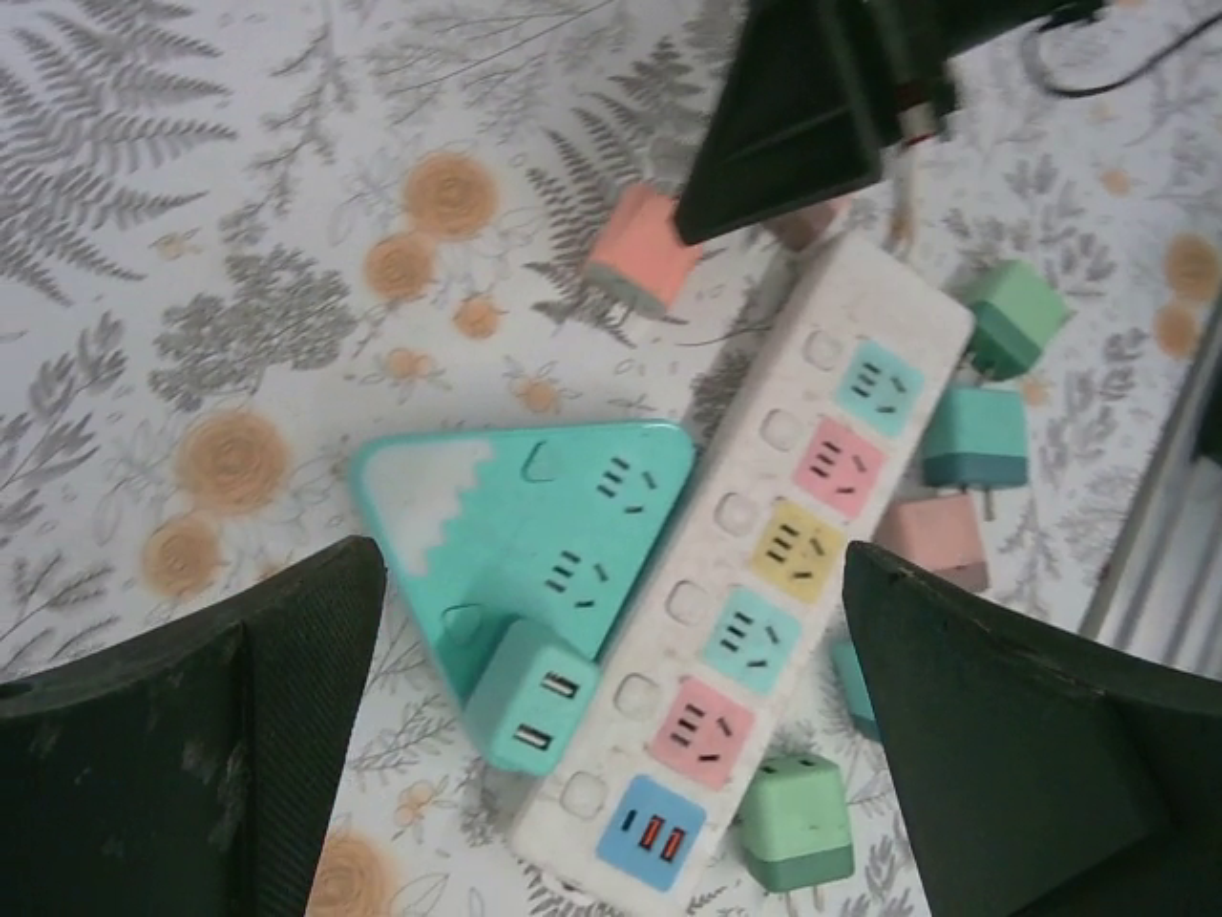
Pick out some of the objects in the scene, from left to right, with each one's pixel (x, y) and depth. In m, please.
teal triangular board: [476, 532]; 0.276 m
teal block: [533, 692]; 0.236 m
pink block: [701, 738]; 0.297 m
white rectangular board: [709, 654]; 0.301 m
teal block: [753, 639]; 0.306 m
green block: [795, 807]; 0.306 m
green block: [820, 868]; 0.304 m
pink block: [839, 469]; 0.323 m
teal block: [879, 388]; 0.332 m
pink block: [942, 535]; 0.334 m
teal block: [976, 436]; 0.344 m
teal block: [1016, 310]; 0.357 m

